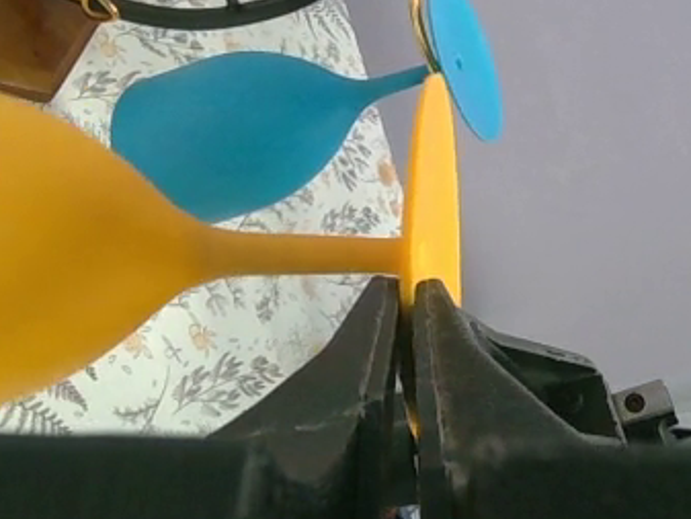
| distance camera to point 468,163 (cm) | 88.5 |
| viewer distance to point 318,513 (cm) | 4.6 |
| farther from lens, point 644,83 or point 105,290 | point 644,83 |
| Distance (point 603,224, point 105,290) (cm) | 75.9 |
